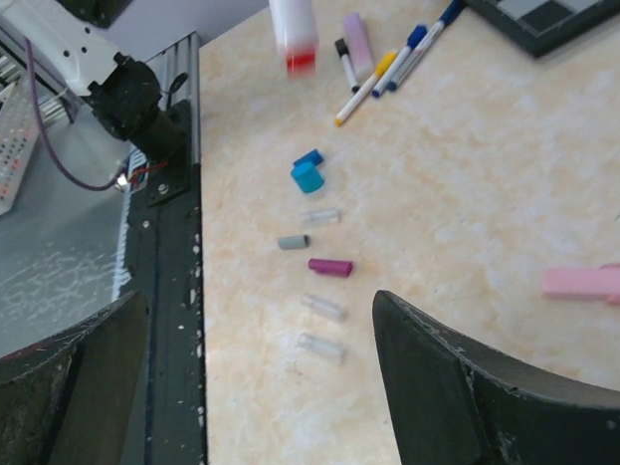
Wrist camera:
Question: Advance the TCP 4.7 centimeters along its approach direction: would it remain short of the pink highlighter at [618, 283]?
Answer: yes

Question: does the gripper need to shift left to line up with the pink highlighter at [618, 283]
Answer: no

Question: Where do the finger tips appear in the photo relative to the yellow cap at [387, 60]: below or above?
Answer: below

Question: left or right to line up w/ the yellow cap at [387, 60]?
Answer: right

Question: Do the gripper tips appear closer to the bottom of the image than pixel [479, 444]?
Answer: no

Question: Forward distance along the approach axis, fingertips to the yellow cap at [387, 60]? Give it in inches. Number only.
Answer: 15.6

